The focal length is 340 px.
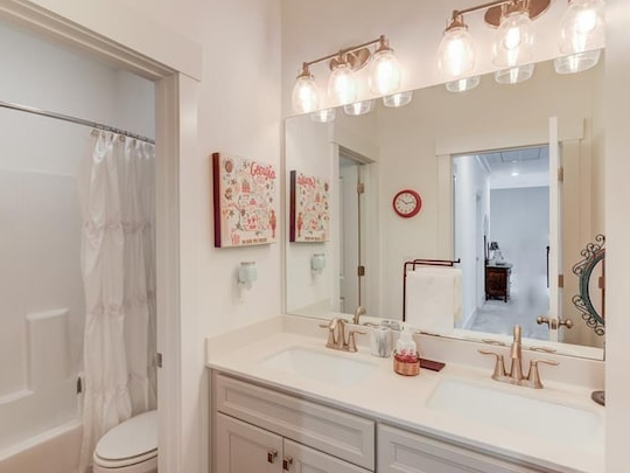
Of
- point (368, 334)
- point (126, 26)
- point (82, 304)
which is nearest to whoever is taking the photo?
point (126, 26)

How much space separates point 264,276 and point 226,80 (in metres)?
0.97

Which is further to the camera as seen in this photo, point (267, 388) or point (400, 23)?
point (400, 23)

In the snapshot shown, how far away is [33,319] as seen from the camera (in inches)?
75.4

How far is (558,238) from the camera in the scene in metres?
1.37

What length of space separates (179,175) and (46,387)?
5.63 feet

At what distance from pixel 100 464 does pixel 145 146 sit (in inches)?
64.2

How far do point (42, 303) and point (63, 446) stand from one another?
837mm

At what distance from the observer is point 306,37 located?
1.83 metres

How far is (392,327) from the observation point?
159 centimetres

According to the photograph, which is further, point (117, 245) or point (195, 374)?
point (117, 245)

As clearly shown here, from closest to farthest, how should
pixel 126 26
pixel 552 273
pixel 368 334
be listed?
pixel 126 26 → pixel 552 273 → pixel 368 334

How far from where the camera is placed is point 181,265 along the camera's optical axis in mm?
1315

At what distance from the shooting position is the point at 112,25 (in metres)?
1.06

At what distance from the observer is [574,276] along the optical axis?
4.38ft

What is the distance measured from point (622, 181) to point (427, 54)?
50.5 inches

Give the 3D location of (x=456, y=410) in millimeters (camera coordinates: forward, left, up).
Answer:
(1278, -513, -635)

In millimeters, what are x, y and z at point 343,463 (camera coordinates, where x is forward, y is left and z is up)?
(1138, -91, -750)

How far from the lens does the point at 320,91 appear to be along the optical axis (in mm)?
1788

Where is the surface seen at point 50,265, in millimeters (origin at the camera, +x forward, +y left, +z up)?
(2019, 1645, -181)

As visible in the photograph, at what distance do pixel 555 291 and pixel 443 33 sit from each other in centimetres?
113

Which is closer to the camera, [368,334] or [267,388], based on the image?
[267,388]

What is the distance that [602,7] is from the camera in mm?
1182
